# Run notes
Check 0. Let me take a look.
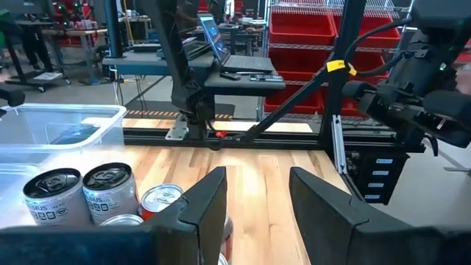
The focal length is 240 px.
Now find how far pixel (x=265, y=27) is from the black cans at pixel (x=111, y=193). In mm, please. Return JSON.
{"answer_mm": 2508}
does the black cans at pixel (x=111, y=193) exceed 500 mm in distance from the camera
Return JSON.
{"answer": false}
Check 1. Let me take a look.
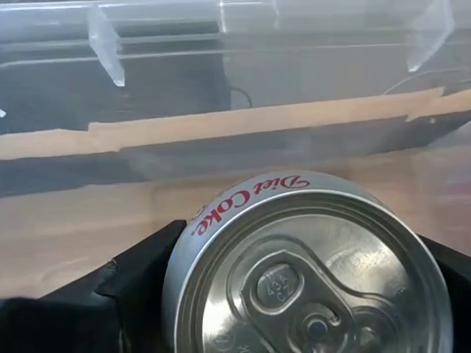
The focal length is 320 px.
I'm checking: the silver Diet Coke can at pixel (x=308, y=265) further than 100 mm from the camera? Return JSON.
{"answer": false}
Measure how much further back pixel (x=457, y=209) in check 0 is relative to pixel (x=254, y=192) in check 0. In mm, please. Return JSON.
{"answer_mm": 1258}
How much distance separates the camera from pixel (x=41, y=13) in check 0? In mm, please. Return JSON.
{"answer_mm": 3858}
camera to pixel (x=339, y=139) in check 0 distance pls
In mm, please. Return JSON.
{"answer_mm": 603}
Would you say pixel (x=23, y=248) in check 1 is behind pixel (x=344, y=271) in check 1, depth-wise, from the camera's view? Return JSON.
{"answer": true}
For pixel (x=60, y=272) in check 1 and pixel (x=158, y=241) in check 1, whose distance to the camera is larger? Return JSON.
{"answer": "pixel (x=60, y=272) in check 1"}
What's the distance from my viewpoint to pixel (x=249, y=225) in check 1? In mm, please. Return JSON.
{"answer_mm": 69}
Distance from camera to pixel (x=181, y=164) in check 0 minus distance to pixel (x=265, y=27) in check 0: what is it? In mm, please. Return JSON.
{"answer_mm": -1865}
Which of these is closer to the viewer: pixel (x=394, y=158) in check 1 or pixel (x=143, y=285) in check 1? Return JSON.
{"answer": "pixel (x=143, y=285) in check 1"}
